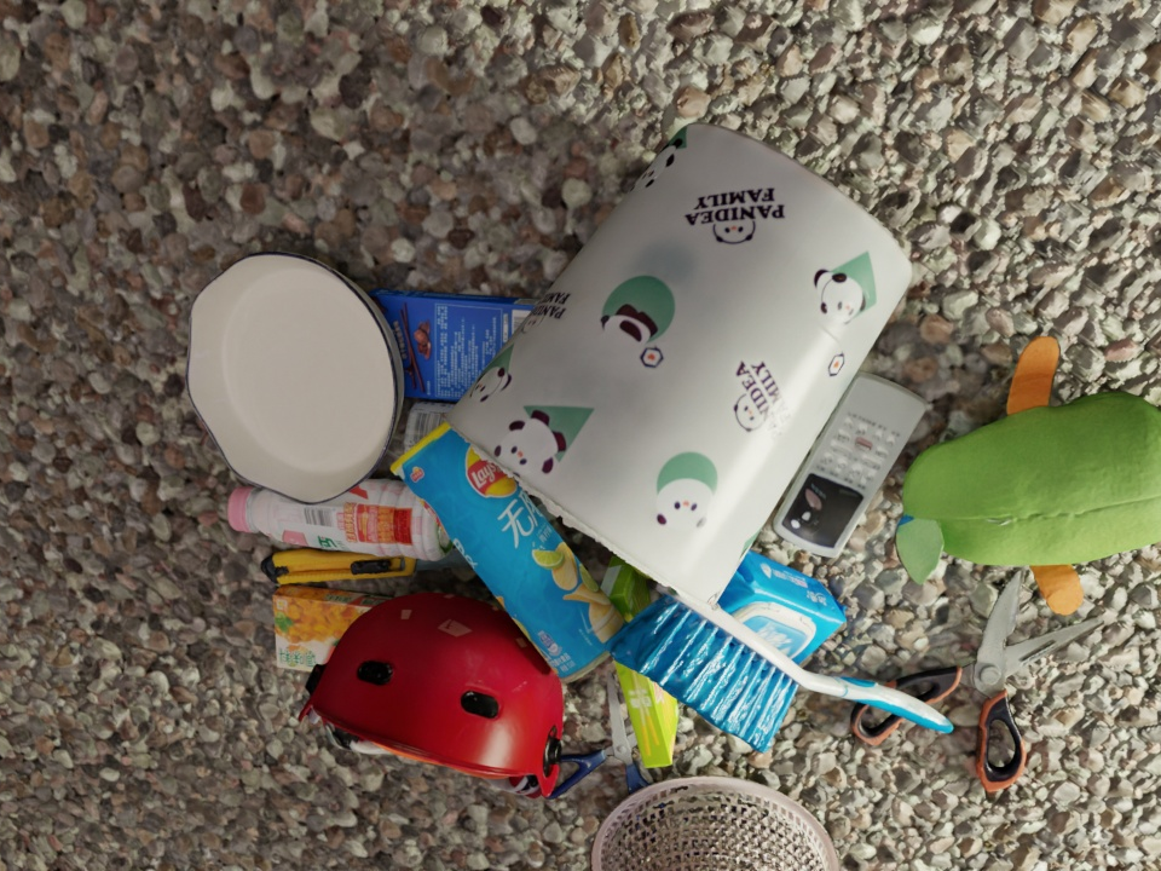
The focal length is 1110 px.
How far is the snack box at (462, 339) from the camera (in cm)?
89.5
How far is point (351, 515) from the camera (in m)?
0.920
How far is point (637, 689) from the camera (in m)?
0.908
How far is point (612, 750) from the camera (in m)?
1.003
